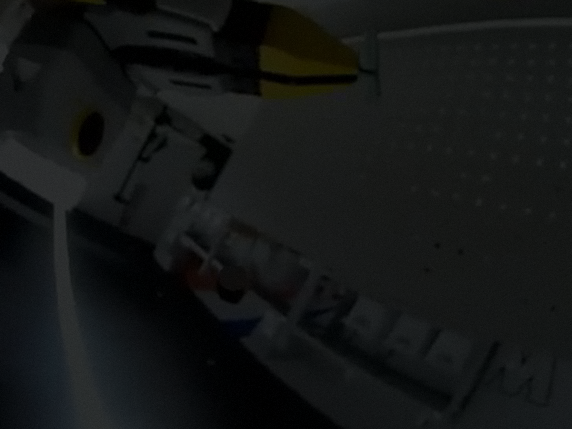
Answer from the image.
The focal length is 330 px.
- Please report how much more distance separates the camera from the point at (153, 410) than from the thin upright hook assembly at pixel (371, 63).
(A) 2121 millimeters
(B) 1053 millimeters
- A
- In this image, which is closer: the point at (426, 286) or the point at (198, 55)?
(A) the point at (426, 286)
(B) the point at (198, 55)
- B
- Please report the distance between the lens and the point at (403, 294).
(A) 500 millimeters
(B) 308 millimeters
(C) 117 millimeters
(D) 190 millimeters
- B
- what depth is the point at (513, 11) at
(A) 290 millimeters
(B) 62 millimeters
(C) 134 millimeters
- A
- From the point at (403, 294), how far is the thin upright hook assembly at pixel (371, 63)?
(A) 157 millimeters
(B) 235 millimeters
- B
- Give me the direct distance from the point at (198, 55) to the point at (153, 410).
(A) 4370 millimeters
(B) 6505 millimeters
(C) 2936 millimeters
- C
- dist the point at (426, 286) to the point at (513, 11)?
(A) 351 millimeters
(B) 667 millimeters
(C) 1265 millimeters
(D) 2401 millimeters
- A
